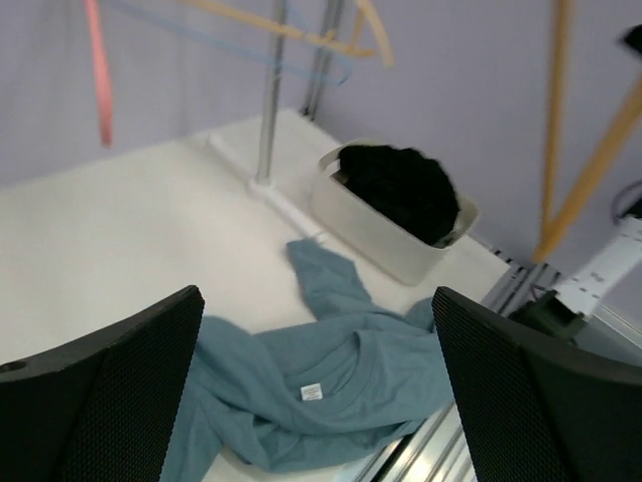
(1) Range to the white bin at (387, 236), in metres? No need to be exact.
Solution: ~0.68 m.
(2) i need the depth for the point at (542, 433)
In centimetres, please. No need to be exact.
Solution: ~8 cm.
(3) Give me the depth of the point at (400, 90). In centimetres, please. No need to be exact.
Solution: ~93 cm.
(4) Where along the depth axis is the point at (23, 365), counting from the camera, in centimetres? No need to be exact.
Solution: ~8 cm.
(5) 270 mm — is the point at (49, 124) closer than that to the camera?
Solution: No.
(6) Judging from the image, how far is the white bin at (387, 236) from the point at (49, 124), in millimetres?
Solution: ~602 mm.
